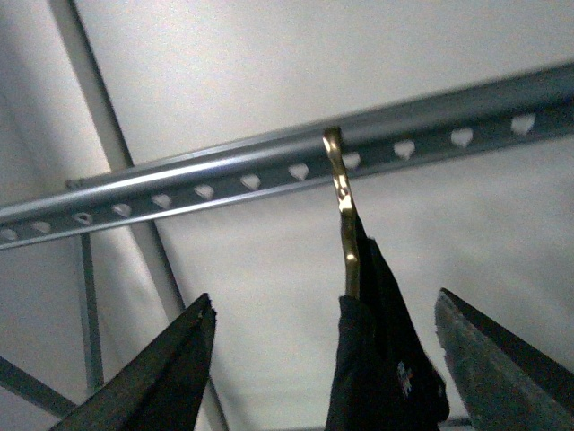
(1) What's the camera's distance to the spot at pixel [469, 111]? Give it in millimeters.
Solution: About 296 mm
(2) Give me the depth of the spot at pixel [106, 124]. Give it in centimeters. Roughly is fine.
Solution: About 98 cm
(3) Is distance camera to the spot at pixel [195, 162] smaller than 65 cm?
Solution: Yes
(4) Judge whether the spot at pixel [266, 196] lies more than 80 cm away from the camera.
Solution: No
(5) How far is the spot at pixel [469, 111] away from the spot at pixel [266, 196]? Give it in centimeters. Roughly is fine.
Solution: About 20 cm
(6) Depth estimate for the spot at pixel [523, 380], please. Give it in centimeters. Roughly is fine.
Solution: About 7 cm
